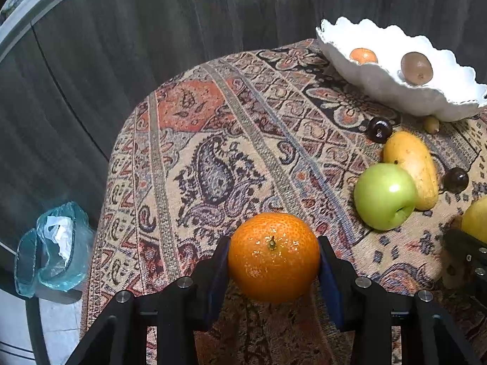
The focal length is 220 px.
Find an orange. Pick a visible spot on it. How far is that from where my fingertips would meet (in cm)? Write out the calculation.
Where the fingertips would meet: at (273, 242), depth ≈ 13.1 cm
Orange: at (273, 249), depth ≈ 9.0 cm
Ahead = object depth - fingertip depth = 9.0 - 13.1 = -4.1 cm
Right of the fingertips ≈ 0.0 cm
Down from the fingertips ≈ -0.8 cm
Total distance = √(ahead² + right² + down²) = √((-4.1)² + 0.0² + (-0.8)²) = 4.2 cm
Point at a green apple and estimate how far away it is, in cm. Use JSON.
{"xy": [385, 190], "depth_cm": 12.8}
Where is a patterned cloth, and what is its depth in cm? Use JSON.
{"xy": [249, 133], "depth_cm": 21.5}
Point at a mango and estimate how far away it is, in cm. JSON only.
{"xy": [404, 149], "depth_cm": 15.9}
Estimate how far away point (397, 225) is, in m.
0.138
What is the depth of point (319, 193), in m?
0.173
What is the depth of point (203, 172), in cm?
18.8
